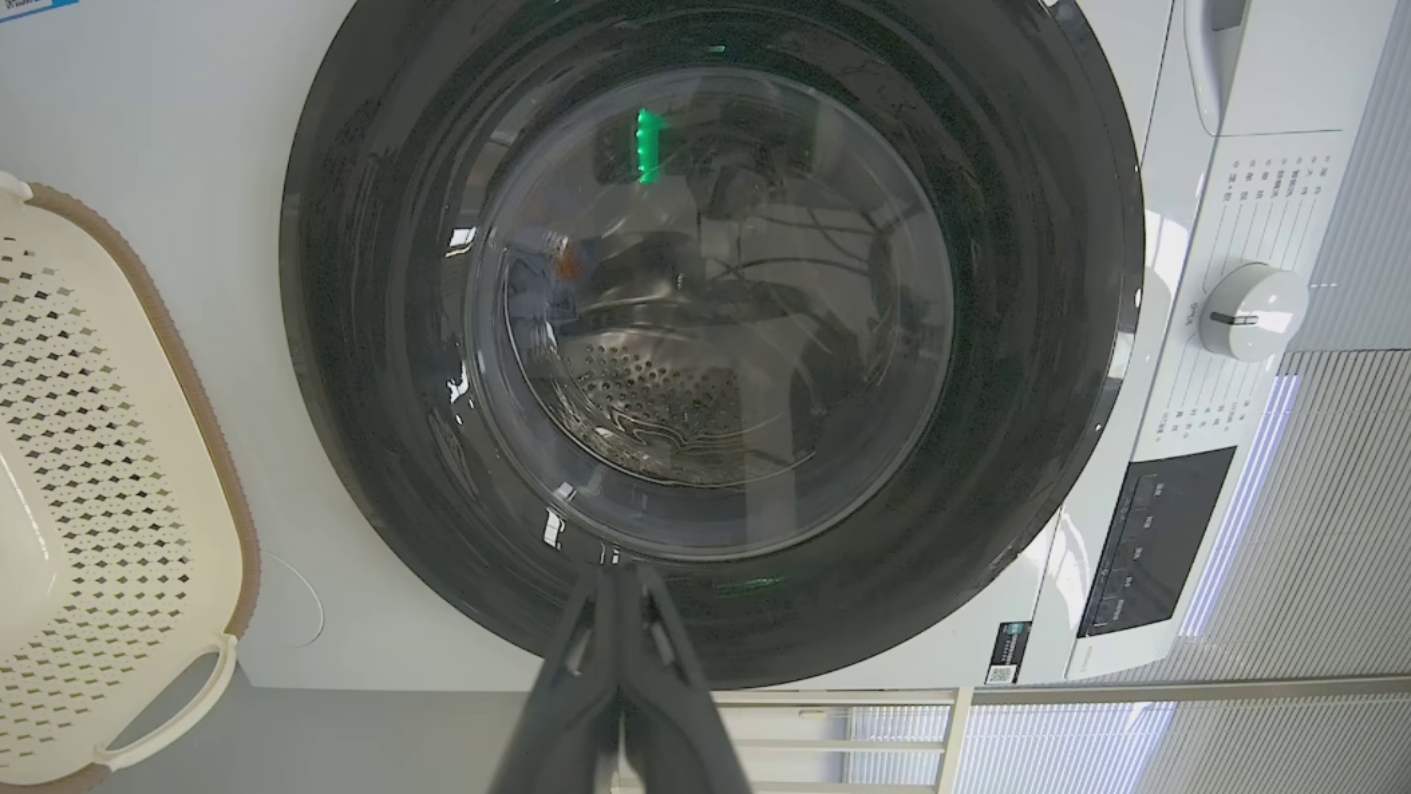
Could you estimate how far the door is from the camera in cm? Roughly 35.5 cm.
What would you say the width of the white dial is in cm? It's about 4.7 cm across.
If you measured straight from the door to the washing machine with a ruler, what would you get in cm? Just about 16.7 cm.
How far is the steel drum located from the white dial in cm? It comes to 32.0 cm.
